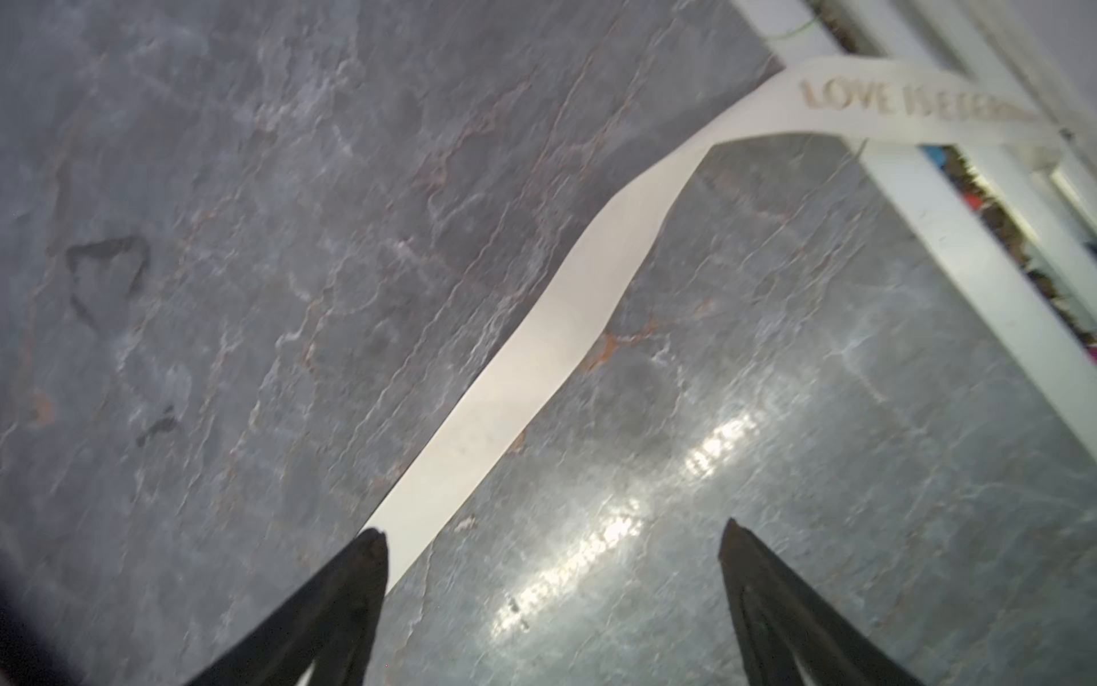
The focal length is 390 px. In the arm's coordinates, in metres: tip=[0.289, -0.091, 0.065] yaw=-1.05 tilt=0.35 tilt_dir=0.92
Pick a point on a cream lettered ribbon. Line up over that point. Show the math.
Cream lettered ribbon: pixel (893, 101)
Spot straight below the gripper: (569, 450)
Offset right in the image ≈ 0.100 m
Offset up in the image ≈ 0.111 m
Image right, in the arm's axes = (cos(yaw), sin(yaw)) = (cos(-1.05), sin(-1.05)) = (0.498, -0.867)
Image up, in the arm's axes = (-sin(yaw), cos(yaw)) = (0.867, 0.498)
Move = offset right · image right + offset up · image up = 0.100 · (0.498, -0.867) + 0.111 · (0.867, 0.498) = (0.146, -0.031) m
Target = tip + move = (0.289, -0.091) + (0.146, -0.031) = (0.435, -0.122) m
Distance to move = √(0.146² + (-0.031)²) = 0.149 m
Lined up before moving (within 0.02 m)? 0.149 ≥ 0.02, so no
